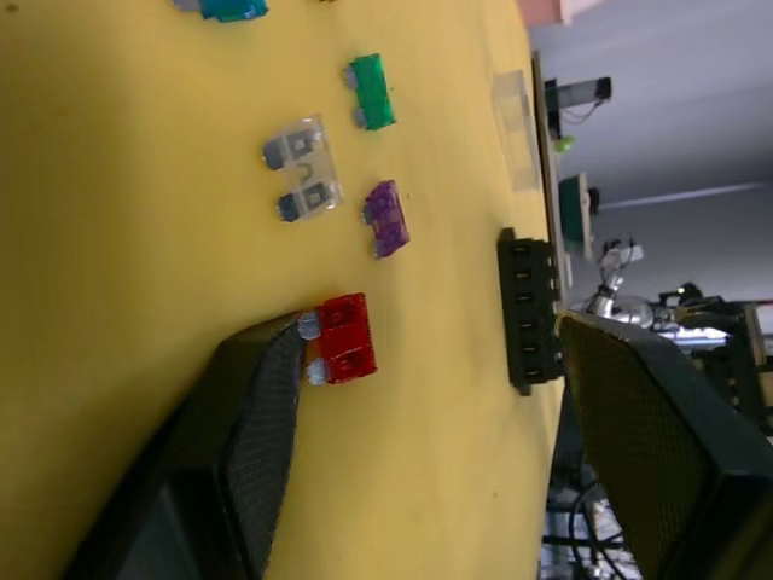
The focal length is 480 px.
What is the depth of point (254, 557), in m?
0.063
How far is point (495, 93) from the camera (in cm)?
33.4
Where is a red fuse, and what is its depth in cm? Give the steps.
Location: (336, 323)
Edge pixels: (329, 299), (345, 381)
Apparent span = √((345 - 329)² + (381 - 299)²) = 84 px
Actual span ≈ 1.7 cm
Depth = focal length · actual span / apparent span = 480 · 1.7 / 84 = 9.7 cm
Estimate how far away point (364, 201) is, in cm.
12.4
